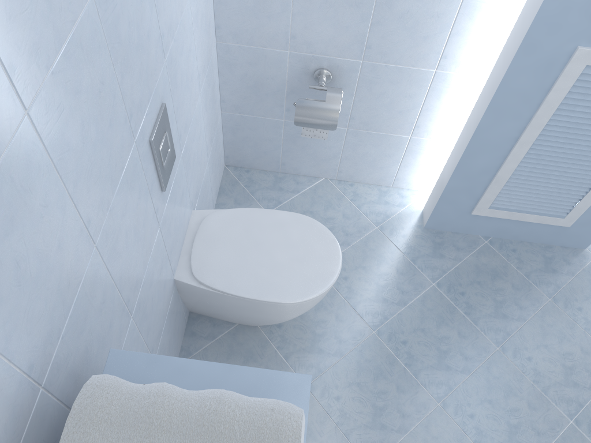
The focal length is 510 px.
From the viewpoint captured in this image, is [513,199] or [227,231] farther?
[513,199]

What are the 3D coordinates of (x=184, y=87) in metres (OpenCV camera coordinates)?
(-0.30, -0.37, 1.40)

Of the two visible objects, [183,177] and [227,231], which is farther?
[227,231]

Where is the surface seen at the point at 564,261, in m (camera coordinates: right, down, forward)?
(1.13, 0.17, 2.16)

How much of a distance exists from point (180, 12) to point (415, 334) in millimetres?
1371

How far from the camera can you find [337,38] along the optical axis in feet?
5.54

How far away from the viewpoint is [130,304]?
1172 mm

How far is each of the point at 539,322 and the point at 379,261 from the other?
66cm

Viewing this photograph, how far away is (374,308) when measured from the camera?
6.49 ft

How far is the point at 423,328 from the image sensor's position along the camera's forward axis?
195 centimetres

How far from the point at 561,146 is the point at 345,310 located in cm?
95

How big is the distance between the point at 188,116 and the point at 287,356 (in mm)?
918

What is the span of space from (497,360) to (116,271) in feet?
4.80

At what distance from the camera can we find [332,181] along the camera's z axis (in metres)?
2.30

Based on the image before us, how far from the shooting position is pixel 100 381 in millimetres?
736

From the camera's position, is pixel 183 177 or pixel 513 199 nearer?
pixel 183 177

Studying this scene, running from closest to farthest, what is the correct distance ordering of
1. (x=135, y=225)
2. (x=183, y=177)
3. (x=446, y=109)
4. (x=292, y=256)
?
(x=135, y=225) → (x=183, y=177) → (x=292, y=256) → (x=446, y=109)

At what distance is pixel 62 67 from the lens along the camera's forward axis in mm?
714

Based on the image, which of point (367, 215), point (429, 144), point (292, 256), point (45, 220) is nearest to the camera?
point (45, 220)

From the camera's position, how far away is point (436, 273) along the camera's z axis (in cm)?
208

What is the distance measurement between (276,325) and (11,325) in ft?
4.28

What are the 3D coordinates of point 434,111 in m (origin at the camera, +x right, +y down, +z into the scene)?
(0.52, -0.41, 1.90)

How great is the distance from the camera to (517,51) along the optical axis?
4.67 ft
